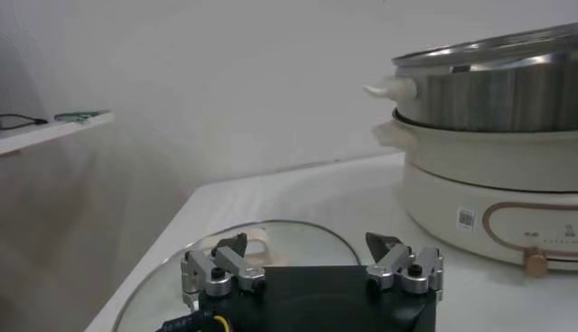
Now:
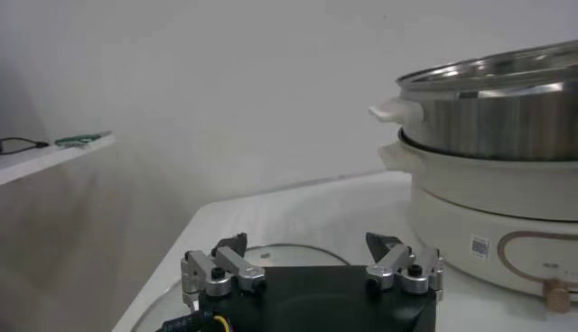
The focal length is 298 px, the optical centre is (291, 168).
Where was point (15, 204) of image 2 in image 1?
[14, 181]
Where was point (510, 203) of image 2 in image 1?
[496, 175]
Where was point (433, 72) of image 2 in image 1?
[429, 54]
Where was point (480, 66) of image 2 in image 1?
[476, 49]
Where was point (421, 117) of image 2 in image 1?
[414, 93]
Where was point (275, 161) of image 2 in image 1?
[272, 143]
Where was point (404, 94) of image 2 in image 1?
[398, 71]
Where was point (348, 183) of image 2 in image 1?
[343, 166]
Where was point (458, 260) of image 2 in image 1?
[446, 233]
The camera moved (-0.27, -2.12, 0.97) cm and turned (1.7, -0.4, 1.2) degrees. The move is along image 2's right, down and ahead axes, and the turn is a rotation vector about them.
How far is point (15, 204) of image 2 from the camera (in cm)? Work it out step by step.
In image 1: (14, 181)
Lens distortion: small
With the camera's turn undone = (14, 181) rotated by (-1.7, 0.4, -1.2) degrees = (18, 196)
Parallax in y = 196 - 204 = -8 px, too small to triangulate
Depth ~ 74.1 cm
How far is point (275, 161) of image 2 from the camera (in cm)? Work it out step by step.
In image 1: (272, 143)
Lens distortion: small
With the camera's turn undone = (272, 143) rotated by (-1.7, 0.4, -1.2) degrees = (274, 152)
Parallax in y = 152 - 161 = -9 px, too small to triangulate
Depth ~ 69.4 cm
